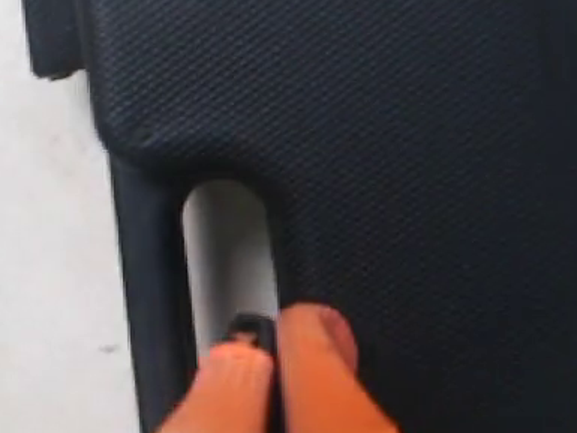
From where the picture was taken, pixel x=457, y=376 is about 17.3 cm away.
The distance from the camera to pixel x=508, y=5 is 17.1 cm.
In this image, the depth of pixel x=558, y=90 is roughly 17.6 cm.
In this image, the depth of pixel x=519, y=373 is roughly 17.7 cm.
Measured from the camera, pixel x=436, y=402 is 17.2 cm away.
